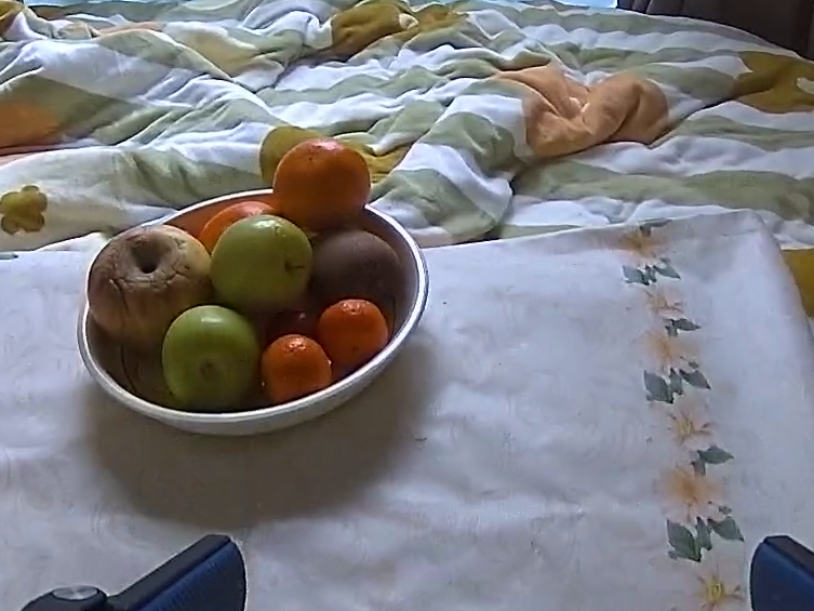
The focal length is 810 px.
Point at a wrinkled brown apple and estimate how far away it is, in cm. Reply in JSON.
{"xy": [154, 271], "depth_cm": 39.1}
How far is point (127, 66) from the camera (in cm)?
95.8
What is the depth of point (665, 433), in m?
0.396
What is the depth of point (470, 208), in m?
0.800
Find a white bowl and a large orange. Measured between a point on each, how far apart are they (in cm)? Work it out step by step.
White bowl: at (412, 301), depth: about 41.5 cm
Large orange: at (321, 184), depth: about 43.5 cm
Difference across the image: about 8.6 cm
Depth difference = 43.5 - 41.5 = 2.0 cm
Distance = sqrt(difference across the image^2 + depth difference^2) = sqrt(8.6^2 + 2.0^2) = 8.8 cm
